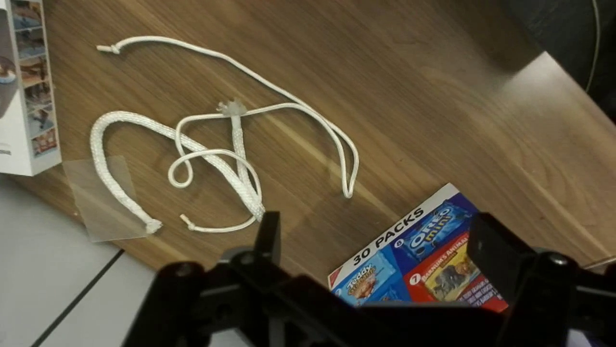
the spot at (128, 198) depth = 0.514m
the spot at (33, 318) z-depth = 0.424m
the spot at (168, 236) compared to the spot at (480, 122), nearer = the spot at (480, 122)
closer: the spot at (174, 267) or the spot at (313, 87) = the spot at (174, 267)
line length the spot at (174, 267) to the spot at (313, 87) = 0.386m
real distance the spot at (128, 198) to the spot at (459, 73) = 0.489m
